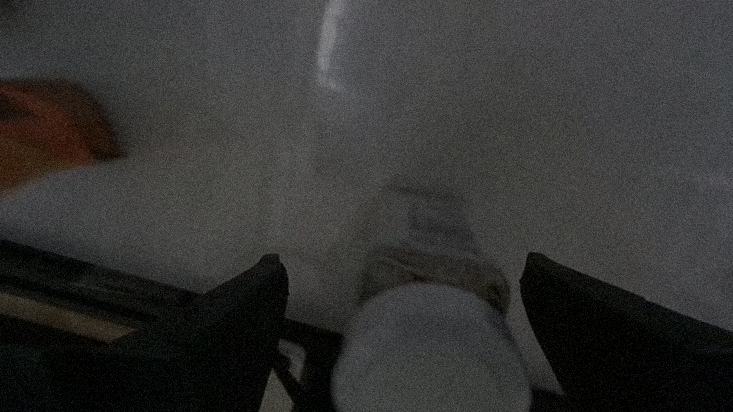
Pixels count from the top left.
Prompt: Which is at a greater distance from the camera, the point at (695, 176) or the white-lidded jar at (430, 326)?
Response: I'd go with the point at (695, 176).

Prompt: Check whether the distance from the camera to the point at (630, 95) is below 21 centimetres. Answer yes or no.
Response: Yes

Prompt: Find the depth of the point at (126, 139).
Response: It's about 17.9 centimetres away.

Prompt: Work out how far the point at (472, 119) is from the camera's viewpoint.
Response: I'd estimate 16.5 centimetres.

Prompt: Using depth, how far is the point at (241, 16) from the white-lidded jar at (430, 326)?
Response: Somewhere around 15.2 centimetres.

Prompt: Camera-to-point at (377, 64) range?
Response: 16.1 centimetres from the camera.

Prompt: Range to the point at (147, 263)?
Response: 20.1 centimetres or so.

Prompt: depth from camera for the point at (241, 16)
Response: The depth is 15.9 centimetres.

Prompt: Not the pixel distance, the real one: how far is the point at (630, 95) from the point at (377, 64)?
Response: About 10.9 centimetres apart.

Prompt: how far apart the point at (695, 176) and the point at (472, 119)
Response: About 10.4 centimetres apart.

